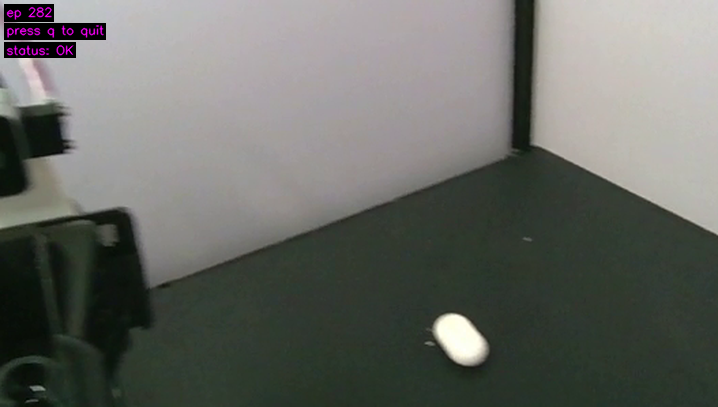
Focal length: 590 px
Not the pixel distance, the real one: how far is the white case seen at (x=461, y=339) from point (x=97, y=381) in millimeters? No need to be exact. 458 mm
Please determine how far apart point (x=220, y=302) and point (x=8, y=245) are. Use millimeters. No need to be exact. 488 mm
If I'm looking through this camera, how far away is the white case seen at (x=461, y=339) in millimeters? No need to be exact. 611 mm
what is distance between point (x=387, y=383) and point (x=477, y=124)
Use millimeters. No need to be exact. 533 mm
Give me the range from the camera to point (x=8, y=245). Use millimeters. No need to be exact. 253 mm
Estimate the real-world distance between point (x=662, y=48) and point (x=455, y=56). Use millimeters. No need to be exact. 298 mm
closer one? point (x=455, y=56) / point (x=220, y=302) point (x=220, y=302)
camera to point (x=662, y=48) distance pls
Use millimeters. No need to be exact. 732 mm
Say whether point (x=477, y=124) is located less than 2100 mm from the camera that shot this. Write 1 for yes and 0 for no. 1
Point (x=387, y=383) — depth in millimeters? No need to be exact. 593 mm
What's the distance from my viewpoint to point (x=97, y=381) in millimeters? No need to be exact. 205 mm
